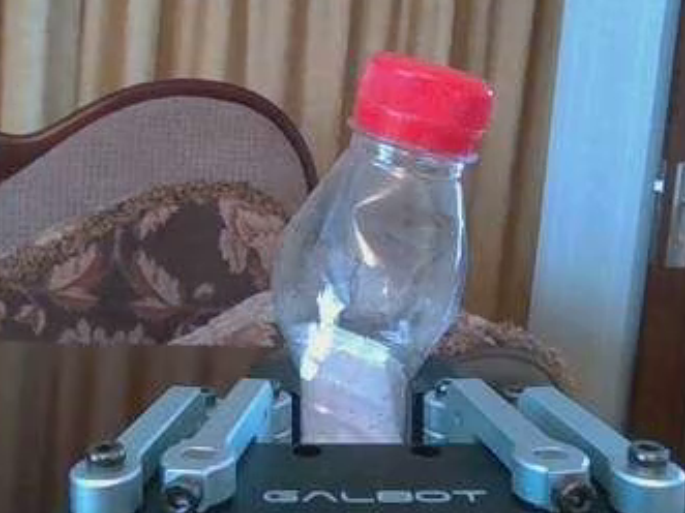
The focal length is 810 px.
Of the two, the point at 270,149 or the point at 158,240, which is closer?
the point at 158,240

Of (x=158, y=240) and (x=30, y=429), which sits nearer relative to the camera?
(x=30, y=429)

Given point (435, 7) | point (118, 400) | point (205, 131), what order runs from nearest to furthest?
point (118, 400), point (205, 131), point (435, 7)

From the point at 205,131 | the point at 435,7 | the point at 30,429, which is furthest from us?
the point at 435,7

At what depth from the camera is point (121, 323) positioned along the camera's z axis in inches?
60.66

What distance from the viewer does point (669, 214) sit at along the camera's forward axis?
1.84 meters

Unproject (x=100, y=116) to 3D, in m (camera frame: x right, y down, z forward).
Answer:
(-0.539, -0.312, 1.765)

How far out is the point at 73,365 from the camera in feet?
2.03

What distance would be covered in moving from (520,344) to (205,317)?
655 millimetres

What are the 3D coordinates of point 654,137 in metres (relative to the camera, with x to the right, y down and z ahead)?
(0.725, -0.279, 1.894)

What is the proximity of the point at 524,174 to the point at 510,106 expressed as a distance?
258 mm

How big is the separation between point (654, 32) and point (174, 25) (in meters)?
1.31

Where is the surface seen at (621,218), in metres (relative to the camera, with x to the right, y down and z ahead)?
(0.682, -0.097, 2.007)

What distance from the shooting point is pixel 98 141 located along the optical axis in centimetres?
175.5

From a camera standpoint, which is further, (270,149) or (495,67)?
(495,67)

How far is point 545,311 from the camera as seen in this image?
2.31 meters

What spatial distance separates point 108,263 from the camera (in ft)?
5.09

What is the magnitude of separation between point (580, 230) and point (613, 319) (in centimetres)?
26.6

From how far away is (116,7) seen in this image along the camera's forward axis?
7.395 feet

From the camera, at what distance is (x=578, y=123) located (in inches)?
86.09

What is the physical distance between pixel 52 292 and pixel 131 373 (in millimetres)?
975

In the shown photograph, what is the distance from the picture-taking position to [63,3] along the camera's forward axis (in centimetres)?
215.9

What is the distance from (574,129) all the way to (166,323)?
1256mm
